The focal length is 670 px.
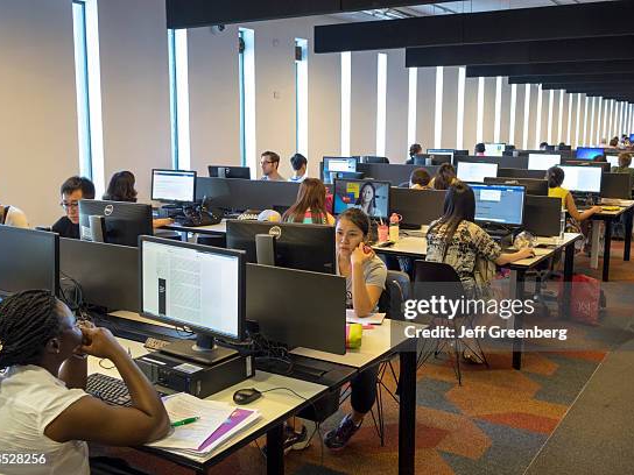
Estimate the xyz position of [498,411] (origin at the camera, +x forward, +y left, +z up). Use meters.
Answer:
(3.64, -0.98, -0.94)

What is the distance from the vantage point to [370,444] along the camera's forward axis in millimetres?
3262

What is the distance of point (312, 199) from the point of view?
158 inches

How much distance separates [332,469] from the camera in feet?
9.92

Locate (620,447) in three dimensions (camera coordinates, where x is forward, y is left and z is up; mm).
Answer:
(3185, -1442, -999)

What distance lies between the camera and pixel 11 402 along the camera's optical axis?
63.4 inches

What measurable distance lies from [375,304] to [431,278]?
1184mm

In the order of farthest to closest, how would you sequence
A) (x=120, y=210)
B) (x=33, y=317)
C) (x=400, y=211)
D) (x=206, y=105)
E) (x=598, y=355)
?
(x=206, y=105) > (x=400, y=211) > (x=598, y=355) > (x=120, y=210) > (x=33, y=317)

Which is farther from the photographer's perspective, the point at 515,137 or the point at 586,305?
the point at 515,137

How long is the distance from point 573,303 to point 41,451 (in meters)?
4.51

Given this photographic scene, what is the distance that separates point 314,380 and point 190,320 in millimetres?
460

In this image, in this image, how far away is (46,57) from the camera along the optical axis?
6293mm

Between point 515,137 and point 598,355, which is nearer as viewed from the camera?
point 598,355

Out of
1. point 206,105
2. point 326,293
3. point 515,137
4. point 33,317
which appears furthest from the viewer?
point 515,137

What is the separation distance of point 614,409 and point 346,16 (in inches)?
347

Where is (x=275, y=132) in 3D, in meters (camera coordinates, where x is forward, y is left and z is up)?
(9.67, 0.59, 1.51)

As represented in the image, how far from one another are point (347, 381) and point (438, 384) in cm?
187

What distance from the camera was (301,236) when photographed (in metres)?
2.59

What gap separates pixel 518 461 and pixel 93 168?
17.7 feet

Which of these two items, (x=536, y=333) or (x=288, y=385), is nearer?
(x=288, y=385)

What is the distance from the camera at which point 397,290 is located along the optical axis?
11.0 ft

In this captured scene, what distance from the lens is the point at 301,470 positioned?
9.87 feet

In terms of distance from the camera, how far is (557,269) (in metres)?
6.47
